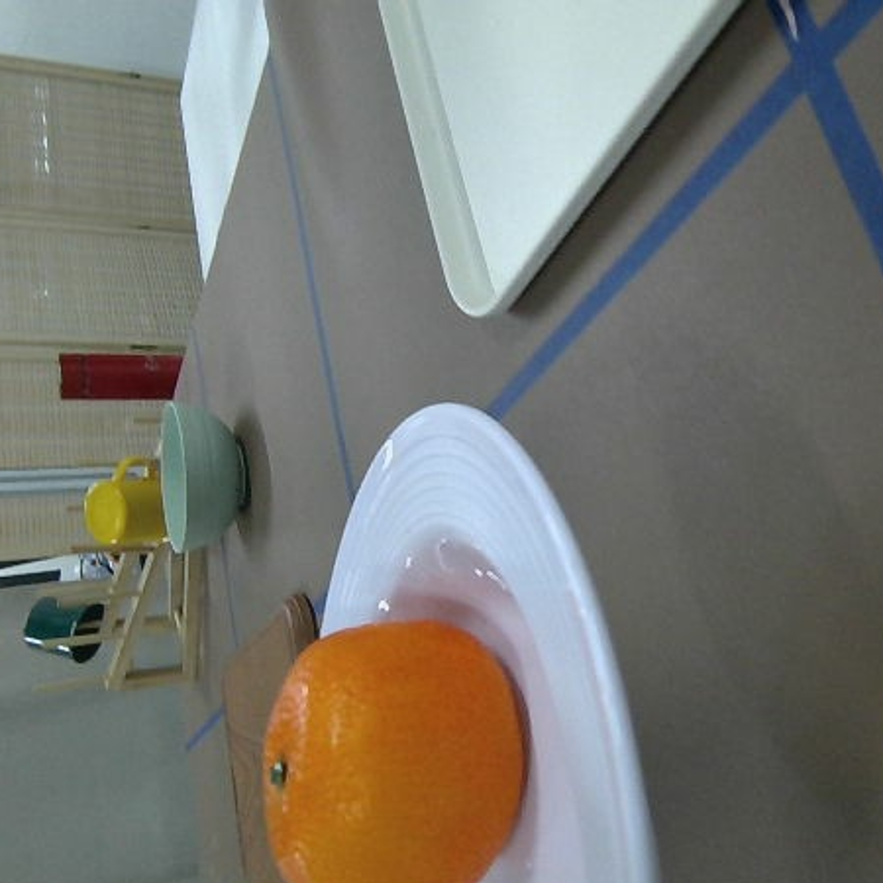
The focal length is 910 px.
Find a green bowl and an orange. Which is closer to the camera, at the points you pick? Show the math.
Green bowl: at (205, 466), depth ~ 77.2 cm
Orange: at (397, 730), depth ~ 19.6 cm
Comparison: 19.6 < 77.2
Closer: orange
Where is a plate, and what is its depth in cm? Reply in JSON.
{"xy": [458, 538], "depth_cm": 21.1}
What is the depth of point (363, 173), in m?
0.519
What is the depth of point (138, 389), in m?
1.274
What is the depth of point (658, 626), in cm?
30.0
